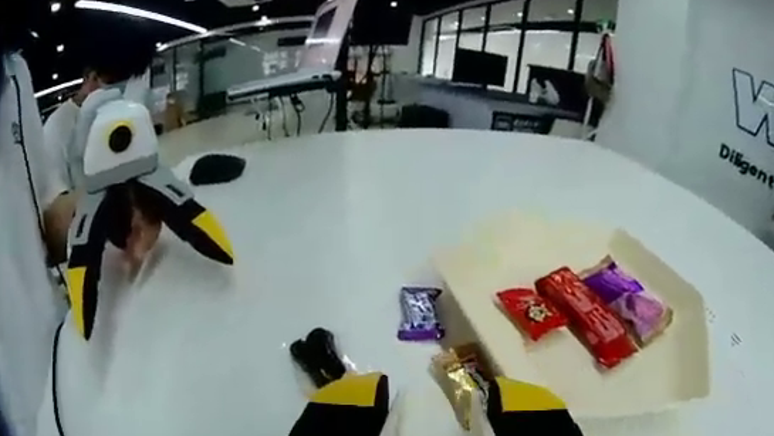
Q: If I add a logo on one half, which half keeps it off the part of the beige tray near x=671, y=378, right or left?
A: left
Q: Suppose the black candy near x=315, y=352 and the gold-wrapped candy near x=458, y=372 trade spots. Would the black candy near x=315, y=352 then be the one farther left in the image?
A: no
